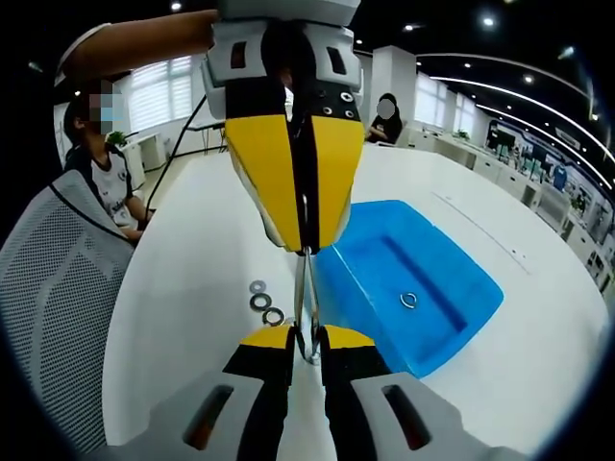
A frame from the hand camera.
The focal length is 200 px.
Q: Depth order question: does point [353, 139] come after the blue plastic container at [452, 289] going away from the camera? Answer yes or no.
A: no
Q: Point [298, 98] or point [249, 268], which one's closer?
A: point [298, 98]
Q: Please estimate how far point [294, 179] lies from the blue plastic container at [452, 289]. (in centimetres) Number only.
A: 18.8
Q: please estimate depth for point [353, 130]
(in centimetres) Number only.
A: 6.6
